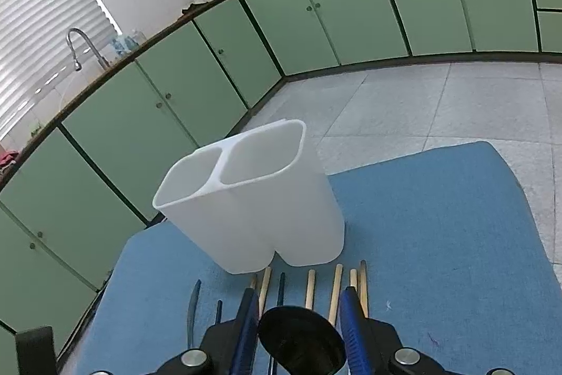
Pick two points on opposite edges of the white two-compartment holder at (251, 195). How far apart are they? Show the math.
Physical size ≈ 13.2 cm
Edge pixels: (222, 140), (267, 264)
Size in the image = √((267 − 222)² + (264 − 140)²) = 132 px
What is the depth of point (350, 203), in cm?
35.0
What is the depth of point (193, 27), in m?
1.51
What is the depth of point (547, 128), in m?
0.89
